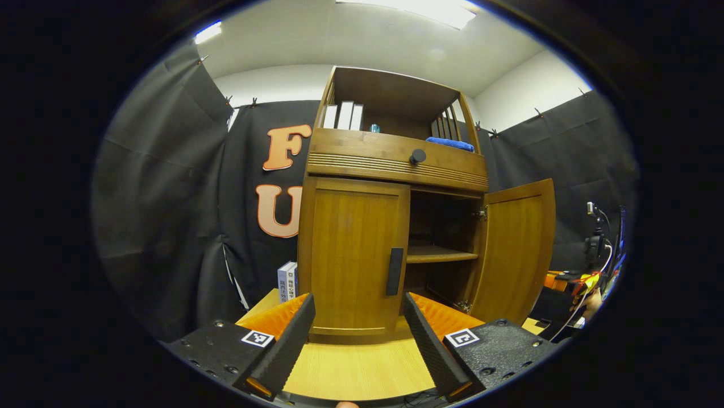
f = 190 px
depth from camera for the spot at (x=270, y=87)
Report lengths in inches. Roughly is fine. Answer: 41 inches
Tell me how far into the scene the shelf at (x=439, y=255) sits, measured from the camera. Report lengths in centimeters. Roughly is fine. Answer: 52 centimeters
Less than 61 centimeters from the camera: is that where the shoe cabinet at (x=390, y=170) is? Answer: yes
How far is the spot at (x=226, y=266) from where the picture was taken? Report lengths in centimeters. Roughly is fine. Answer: 80 centimeters
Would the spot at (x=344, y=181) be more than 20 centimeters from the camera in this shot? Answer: yes
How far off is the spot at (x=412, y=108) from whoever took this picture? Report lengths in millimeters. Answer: 856 millimeters
